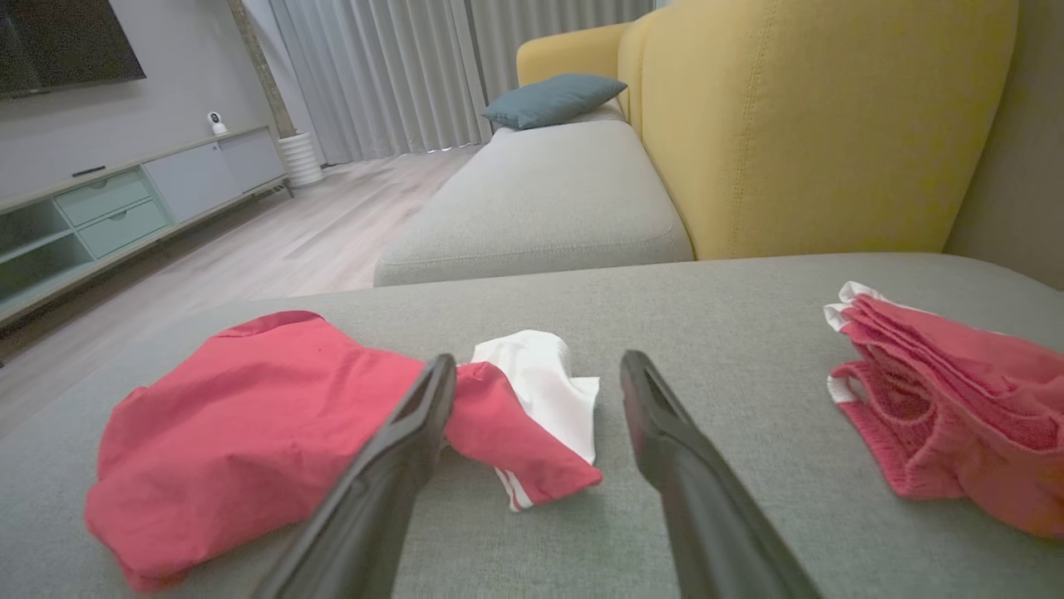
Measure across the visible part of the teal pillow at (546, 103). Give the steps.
Real size ~ 54.4 cm
Opposite edges: (491, 121), (618, 80)
Size in pixels = sqrt((618 - 491)**2 + (121 - 80)**2) = 133 px
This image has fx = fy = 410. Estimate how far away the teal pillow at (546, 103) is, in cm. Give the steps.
Distance = focal length * real size / size in pixels = 410 * 54.4 / 133 = 167.7 cm
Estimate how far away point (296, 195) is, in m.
3.065
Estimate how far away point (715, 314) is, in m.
0.362
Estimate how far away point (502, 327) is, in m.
0.393
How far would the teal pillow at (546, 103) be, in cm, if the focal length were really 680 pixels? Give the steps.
Distance = focal length * real size / size in pixels = 680 * 54.4 / 133 = 278.1 cm
